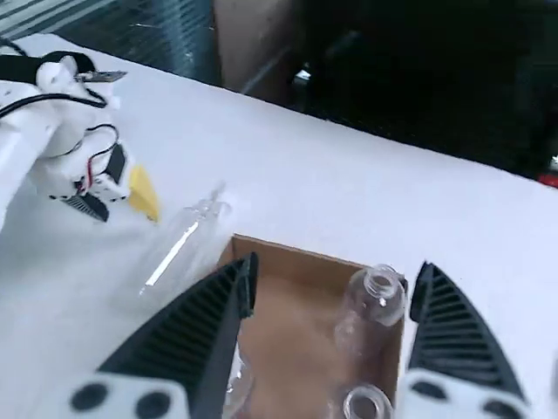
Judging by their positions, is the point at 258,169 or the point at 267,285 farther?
the point at 258,169

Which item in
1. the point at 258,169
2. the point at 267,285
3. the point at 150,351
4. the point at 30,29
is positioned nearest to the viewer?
the point at 150,351

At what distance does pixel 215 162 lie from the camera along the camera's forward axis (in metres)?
0.49

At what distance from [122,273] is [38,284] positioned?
0.08 metres

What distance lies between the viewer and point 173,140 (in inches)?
20.28

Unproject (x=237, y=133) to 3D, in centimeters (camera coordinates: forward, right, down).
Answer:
(52.9, -7.2, -10.2)

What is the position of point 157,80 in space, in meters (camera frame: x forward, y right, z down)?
(0.595, -0.201, -0.195)

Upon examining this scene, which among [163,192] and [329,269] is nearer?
[329,269]

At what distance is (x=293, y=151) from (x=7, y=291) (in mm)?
343

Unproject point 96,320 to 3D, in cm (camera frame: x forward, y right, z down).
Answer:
(36.0, -17.8, 10.1)

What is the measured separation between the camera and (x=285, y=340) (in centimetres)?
34.4

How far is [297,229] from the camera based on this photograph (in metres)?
0.43

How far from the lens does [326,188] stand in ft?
1.54

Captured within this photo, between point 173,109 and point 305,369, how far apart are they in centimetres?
39.7

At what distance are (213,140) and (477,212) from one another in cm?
33.7

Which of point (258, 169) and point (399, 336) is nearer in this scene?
point (399, 336)

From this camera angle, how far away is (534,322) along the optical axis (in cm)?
36.6

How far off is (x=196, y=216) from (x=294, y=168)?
5.34 inches

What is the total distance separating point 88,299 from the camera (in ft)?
1.23

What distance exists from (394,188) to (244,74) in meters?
0.94

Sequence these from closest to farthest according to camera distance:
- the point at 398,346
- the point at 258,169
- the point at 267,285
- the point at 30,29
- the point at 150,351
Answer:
the point at 150,351, the point at 398,346, the point at 267,285, the point at 258,169, the point at 30,29

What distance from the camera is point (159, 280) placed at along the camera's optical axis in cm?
39.0

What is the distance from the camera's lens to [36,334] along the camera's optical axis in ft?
1.15
